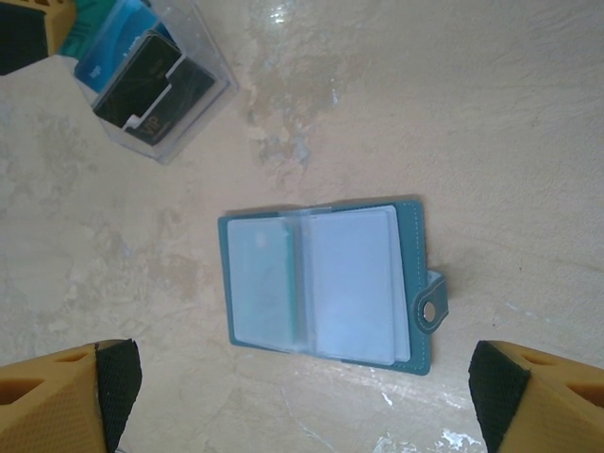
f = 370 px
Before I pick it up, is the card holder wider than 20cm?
no
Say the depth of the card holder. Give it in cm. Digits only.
24.6
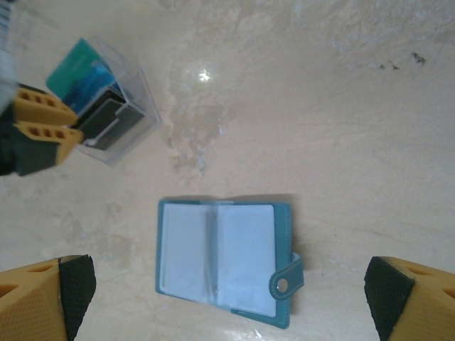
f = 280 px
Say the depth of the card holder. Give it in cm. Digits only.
27.1
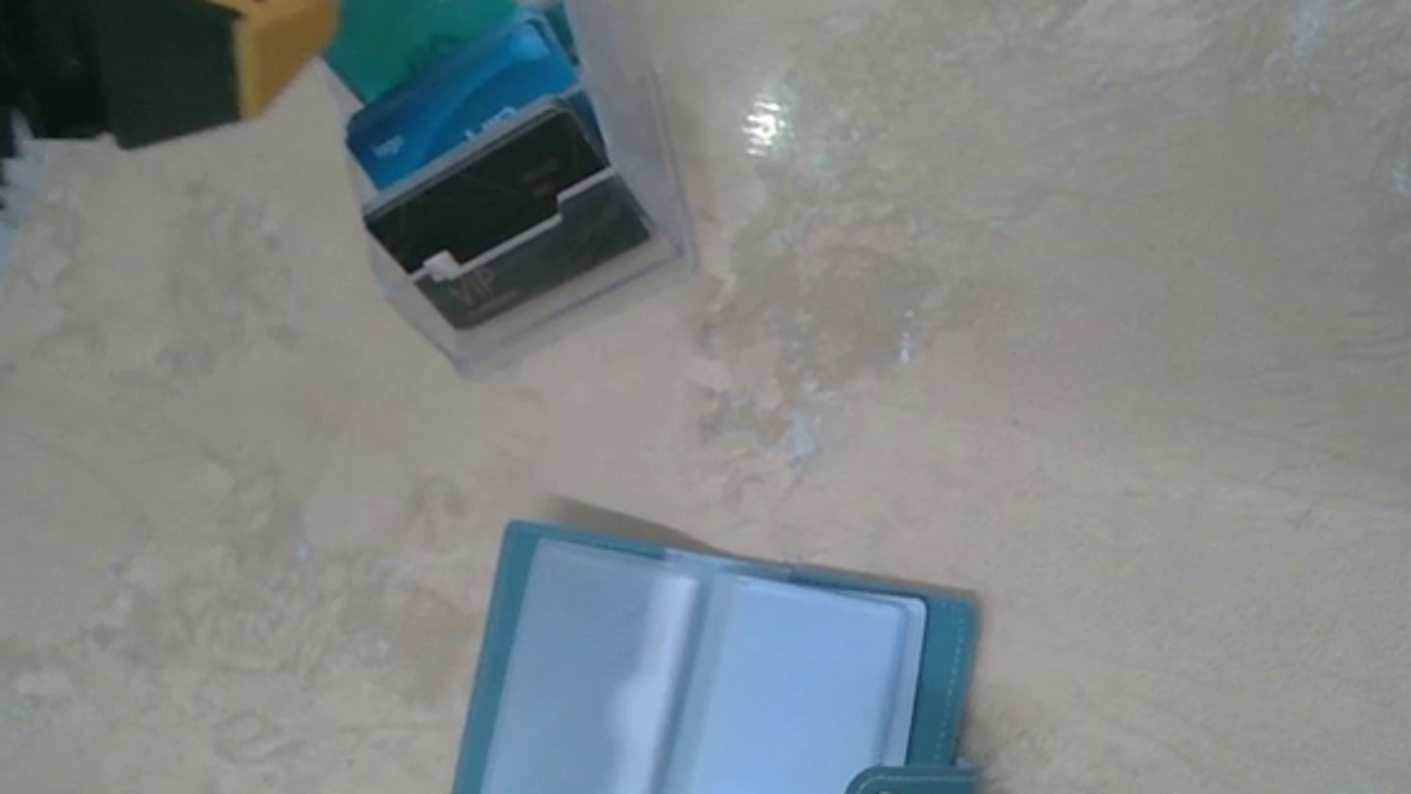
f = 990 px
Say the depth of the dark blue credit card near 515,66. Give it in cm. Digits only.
33.5
